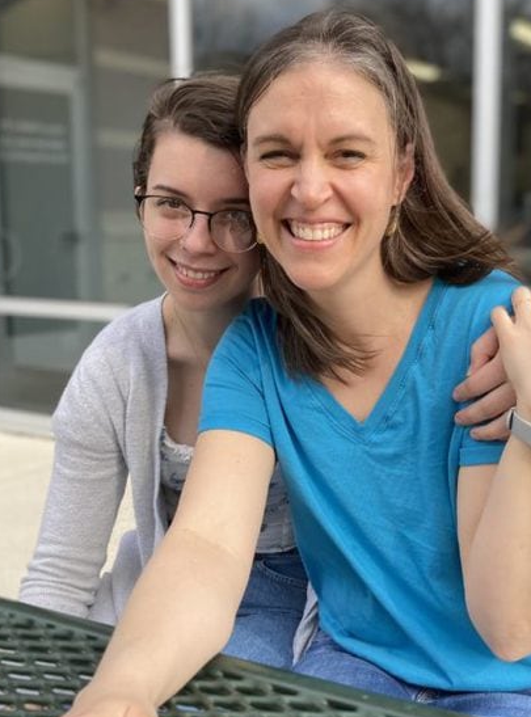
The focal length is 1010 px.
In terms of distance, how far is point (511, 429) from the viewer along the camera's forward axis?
1.18m

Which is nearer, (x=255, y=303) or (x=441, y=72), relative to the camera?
(x=255, y=303)

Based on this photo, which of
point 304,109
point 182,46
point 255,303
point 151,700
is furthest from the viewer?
point 182,46

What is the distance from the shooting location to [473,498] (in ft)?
4.16

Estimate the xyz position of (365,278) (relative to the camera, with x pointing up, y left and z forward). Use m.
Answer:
(0.11, -0.14, 1.41)

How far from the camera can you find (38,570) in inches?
62.6

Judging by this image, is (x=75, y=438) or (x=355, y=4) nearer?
(x=75, y=438)

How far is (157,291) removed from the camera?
5089mm

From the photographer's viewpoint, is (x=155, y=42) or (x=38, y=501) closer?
(x=38, y=501)

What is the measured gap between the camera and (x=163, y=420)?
1561 mm

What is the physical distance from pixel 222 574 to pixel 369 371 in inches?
15.3

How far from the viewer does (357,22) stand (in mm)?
1348

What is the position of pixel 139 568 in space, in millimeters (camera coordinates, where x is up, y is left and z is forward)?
(-351, 210, 1684)

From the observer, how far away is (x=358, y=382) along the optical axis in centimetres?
144

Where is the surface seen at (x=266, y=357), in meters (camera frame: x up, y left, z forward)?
(0.00, 0.00, 1.45)

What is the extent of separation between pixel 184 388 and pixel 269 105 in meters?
0.52

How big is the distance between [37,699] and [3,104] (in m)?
6.08

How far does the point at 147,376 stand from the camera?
158 cm

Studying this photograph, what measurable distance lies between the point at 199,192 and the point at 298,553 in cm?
60

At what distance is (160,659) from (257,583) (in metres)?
0.63

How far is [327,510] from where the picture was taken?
1371 millimetres

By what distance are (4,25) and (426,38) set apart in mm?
2967

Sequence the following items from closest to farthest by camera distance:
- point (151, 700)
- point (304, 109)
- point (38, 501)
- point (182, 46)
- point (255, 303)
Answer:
point (151, 700)
point (304, 109)
point (255, 303)
point (38, 501)
point (182, 46)
